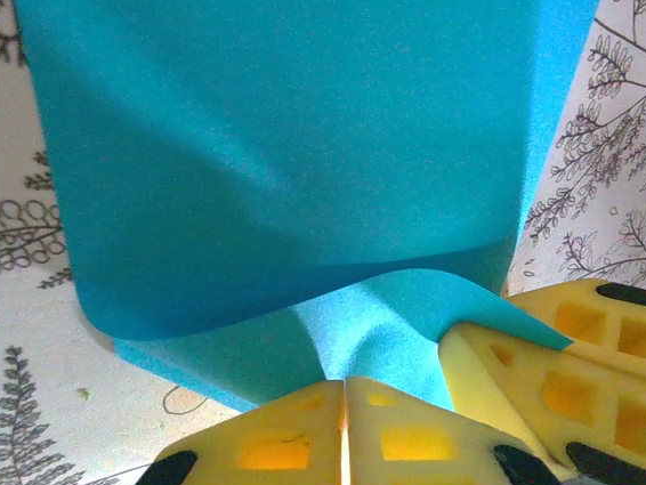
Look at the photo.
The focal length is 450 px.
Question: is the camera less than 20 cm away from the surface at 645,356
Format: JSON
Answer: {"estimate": true}

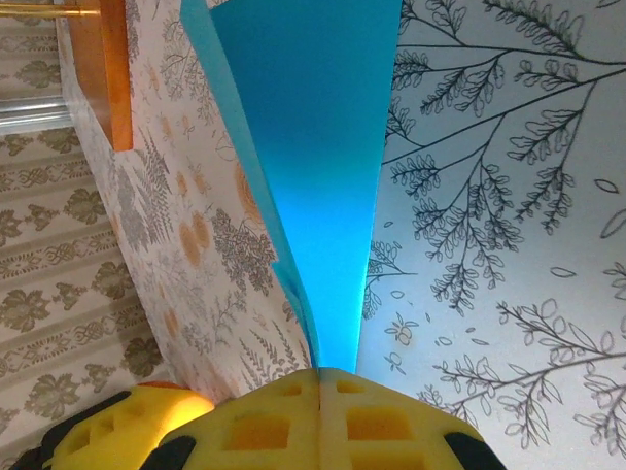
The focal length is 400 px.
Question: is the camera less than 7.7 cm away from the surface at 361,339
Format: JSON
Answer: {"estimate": false}

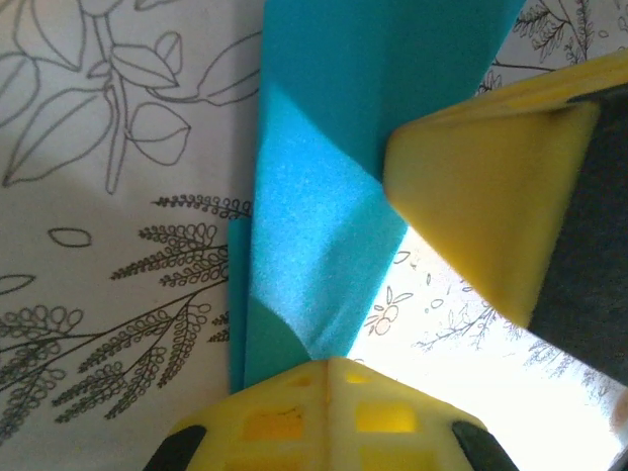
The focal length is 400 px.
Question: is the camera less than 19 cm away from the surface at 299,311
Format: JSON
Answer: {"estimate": true}

